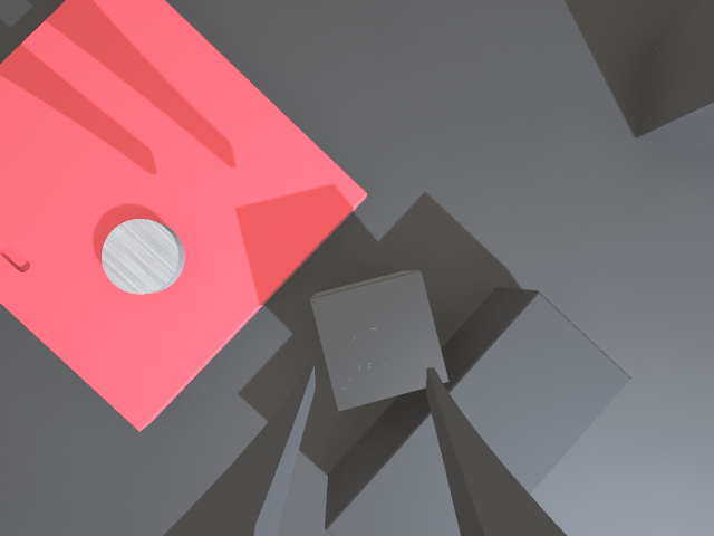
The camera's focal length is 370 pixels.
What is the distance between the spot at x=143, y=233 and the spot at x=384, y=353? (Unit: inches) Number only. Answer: 6
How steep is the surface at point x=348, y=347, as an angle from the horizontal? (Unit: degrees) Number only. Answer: 0
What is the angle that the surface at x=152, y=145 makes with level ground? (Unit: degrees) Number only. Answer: 0
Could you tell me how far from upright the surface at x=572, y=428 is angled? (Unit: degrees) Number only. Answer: 90
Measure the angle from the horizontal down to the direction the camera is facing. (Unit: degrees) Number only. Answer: 87
